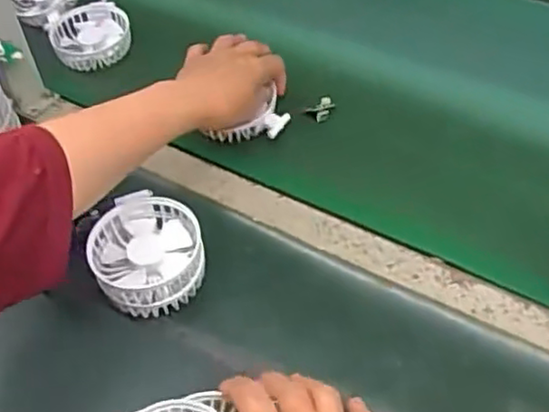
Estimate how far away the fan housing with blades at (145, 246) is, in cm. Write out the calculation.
Opposite edges: (145, 190), (145, 318)
Physical size ≈ 10.9 cm
Size in pixels = 318 − 190 = 128 px
Focal length ≈ 660 px
Distance = focal length × physical size ÷ size in pixels = 660 × 10.9 ÷ 128 = 56.2 cm
